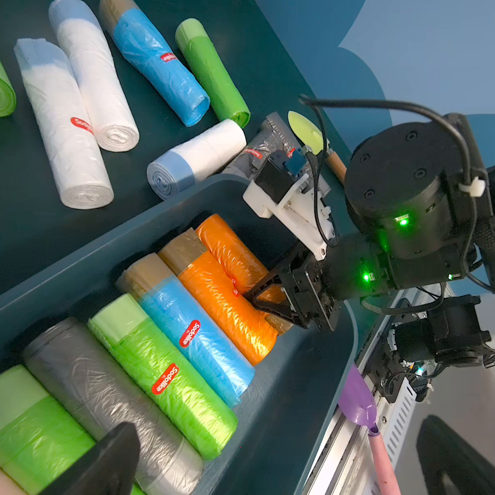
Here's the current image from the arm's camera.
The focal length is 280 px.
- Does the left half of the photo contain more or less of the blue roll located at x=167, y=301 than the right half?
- more
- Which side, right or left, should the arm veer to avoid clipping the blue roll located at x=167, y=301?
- right
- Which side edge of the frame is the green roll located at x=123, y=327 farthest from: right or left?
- right
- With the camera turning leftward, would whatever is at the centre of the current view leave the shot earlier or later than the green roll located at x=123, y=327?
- earlier
